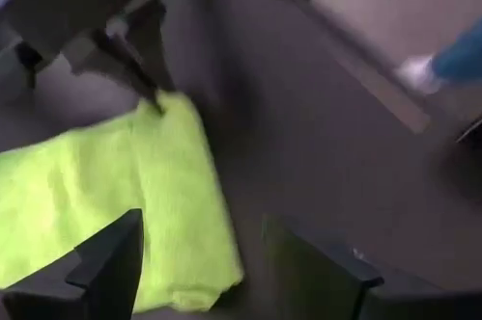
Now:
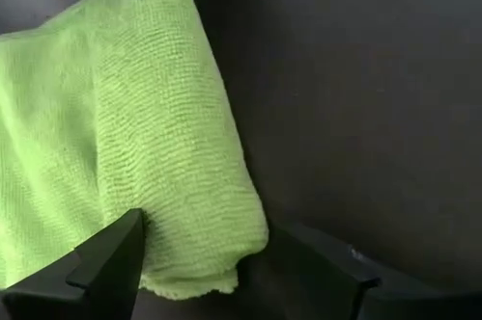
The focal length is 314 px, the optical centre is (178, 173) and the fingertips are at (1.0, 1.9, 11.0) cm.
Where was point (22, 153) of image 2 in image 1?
[80, 212]
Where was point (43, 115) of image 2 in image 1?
[99, 188]
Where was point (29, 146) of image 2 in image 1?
[86, 208]
